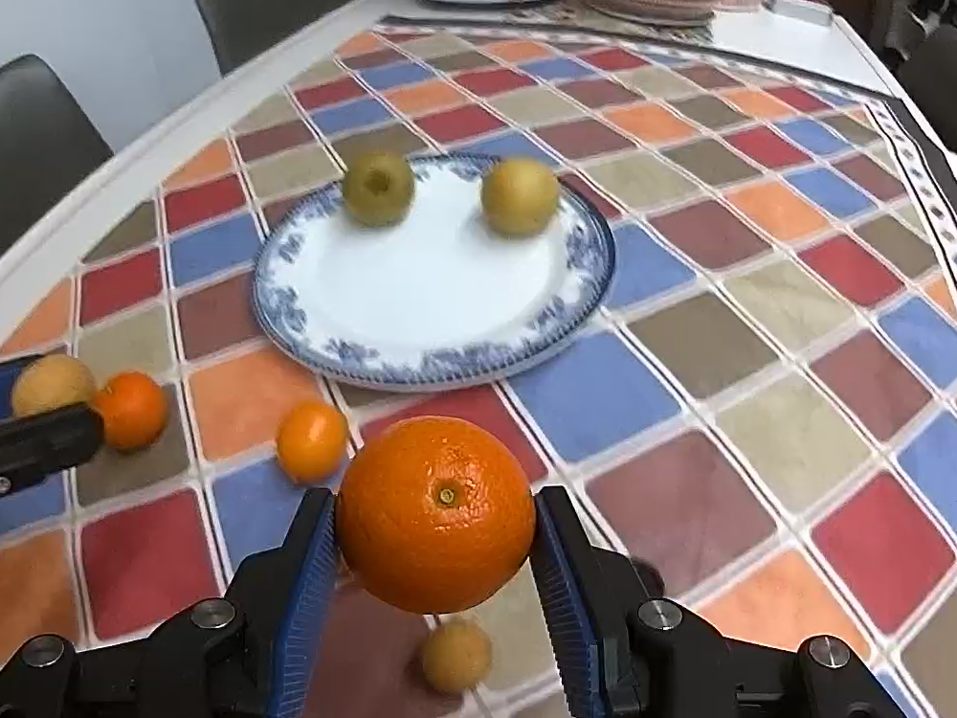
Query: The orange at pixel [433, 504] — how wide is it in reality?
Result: The orange at pixel [433, 504] is approximately 3.8 centimeters in width.
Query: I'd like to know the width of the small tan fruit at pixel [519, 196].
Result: To grasp the small tan fruit at pixel [519, 196], the gripper must open about 4.7 centimeters.
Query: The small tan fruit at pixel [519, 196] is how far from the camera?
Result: The estimated depth of the small tan fruit at pixel [519, 196] from the camera is 34.2 centimeters.
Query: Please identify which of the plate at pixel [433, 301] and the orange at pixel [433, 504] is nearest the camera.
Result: Weighing the plate at pixel [433, 301] against the orange at pixel [433, 504] for camera distance, the nearer is the orange.
